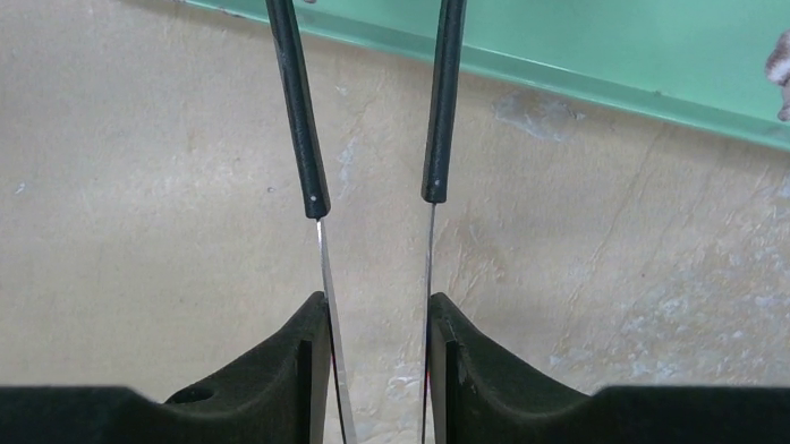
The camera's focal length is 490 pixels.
Q1. The gripper needs to line up with the tray located at (x=711, y=51); what side-to-side move does that take in centimetres? Digits only. Positive means left.
A1. -13.0

Q2. How much more forward travel do the fingers need to be level with the tray located at (x=711, y=51) in centimetres? Digits only.
A2. 9.9

